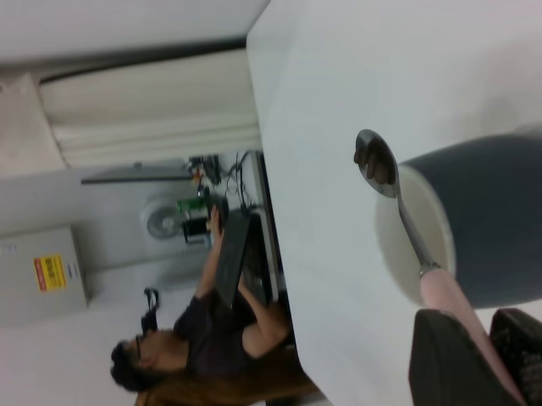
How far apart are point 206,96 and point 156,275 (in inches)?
90.75

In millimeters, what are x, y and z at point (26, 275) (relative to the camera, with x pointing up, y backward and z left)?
(-373, -2857, 1316)

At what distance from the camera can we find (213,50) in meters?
0.929

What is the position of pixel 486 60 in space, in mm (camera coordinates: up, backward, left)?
(91, -322, -136)

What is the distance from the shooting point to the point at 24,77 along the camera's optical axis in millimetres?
832

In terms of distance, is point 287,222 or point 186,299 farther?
point 186,299

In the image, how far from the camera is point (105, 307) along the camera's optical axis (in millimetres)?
2981

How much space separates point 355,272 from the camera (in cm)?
59.5

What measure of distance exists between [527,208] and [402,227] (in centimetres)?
6.2

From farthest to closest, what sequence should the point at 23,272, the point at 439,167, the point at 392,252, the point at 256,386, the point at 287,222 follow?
1. the point at 23,272
2. the point at 256,386
3. the point at 287,222
4. the point at 392,252
5. the point at 439,167

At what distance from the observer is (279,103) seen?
760mm

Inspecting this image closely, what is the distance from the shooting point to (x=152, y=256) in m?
3.023

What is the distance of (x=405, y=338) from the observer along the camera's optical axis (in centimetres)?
50.3

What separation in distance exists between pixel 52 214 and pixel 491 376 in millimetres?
3031

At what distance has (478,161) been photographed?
0.825 ft

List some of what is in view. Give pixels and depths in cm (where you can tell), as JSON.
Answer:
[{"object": "person", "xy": [203, 339], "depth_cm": 208.4}, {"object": "pink spoon", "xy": [406, 228]}]

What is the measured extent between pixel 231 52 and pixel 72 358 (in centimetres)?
256.8

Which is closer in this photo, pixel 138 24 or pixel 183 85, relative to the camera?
pixel 138 24
